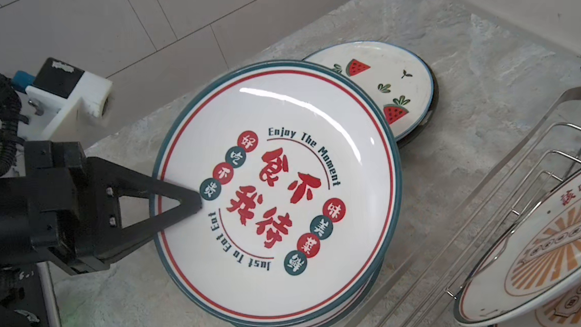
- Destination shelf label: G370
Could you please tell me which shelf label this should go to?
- Shelf G370.
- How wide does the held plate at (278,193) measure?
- roughly 0.201 m
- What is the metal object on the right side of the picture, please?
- A wire rack.
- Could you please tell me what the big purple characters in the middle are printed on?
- A plate, but the characters are red.
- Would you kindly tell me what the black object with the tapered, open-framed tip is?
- It is a robot gripper.
